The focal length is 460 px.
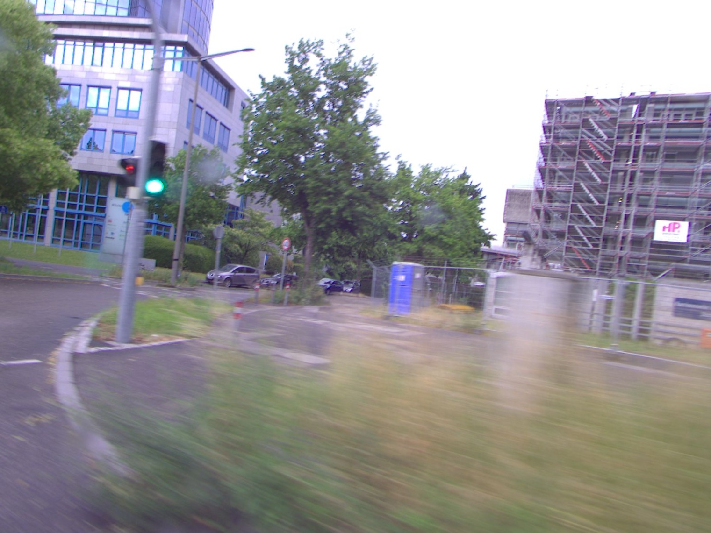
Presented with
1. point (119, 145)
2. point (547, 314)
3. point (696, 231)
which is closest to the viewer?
point (547, 314)

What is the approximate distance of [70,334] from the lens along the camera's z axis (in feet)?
24.5

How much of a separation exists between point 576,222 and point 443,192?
24269mm

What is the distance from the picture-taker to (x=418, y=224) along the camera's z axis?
3226 cm

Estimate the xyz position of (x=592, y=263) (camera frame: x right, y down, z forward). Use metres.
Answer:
(25.78, -0.32, 50.60)

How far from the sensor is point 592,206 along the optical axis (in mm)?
45455

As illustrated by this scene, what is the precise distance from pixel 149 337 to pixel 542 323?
23.0 feet

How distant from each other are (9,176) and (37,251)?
22773 mm

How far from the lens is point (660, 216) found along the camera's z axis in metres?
45.7

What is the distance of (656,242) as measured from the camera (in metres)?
47.5

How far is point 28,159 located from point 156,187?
10395 mm

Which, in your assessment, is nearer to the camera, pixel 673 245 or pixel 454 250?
pixel 454 250

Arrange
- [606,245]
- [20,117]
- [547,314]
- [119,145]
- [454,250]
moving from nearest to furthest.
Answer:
[547,314] < [20,117] < [454,250] < [119,145] < [606,245]

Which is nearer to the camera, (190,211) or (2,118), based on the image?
(2,118)

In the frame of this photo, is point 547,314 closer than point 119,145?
Yes

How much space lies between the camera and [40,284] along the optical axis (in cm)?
1579

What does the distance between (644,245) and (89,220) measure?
56179mm

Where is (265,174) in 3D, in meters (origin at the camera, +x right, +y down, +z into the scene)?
(-4.23, -4.15, 21.75)

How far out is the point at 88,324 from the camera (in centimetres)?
848

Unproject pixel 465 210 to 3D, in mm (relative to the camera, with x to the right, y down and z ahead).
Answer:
(7623, -3723, 32353)

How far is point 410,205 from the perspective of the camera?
117ft

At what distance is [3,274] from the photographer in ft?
51.0

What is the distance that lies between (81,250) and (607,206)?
51.4m
